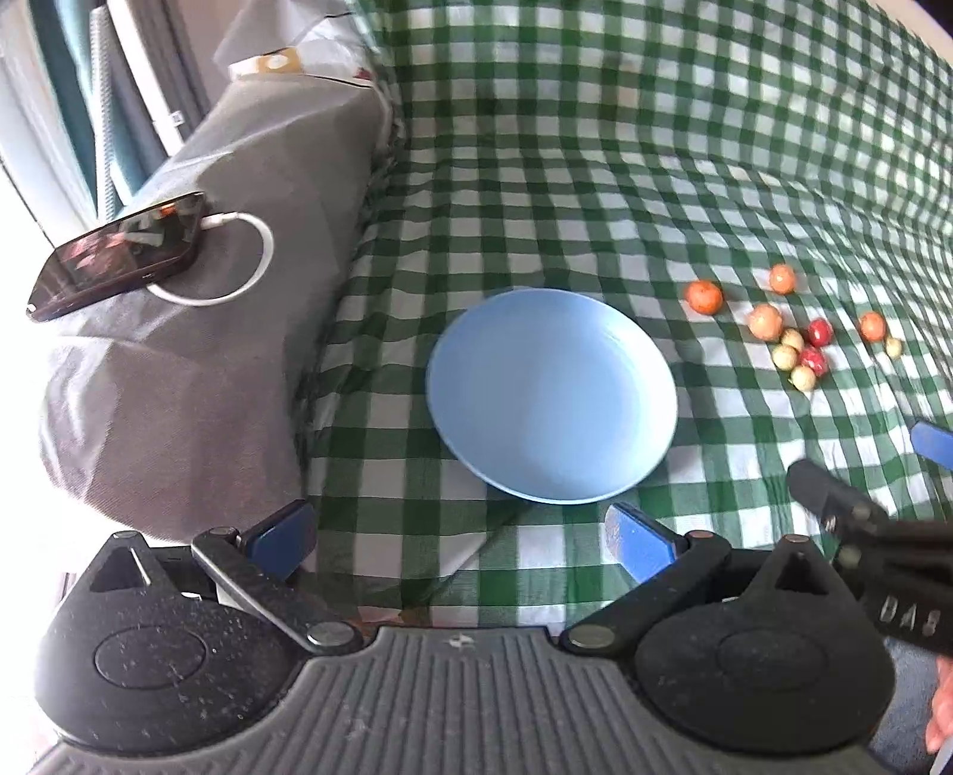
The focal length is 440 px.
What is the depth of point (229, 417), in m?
0.234
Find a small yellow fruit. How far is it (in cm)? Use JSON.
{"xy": [785, 356], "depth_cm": 36.1}
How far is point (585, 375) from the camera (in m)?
0.363
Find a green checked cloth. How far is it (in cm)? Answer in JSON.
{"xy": [610, 152], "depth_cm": 55.4}
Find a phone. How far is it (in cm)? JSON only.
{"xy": [147, 246], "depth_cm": 22.4}
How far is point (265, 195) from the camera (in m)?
0.293
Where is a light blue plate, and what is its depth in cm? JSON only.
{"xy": [551, 394], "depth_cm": 35.5}
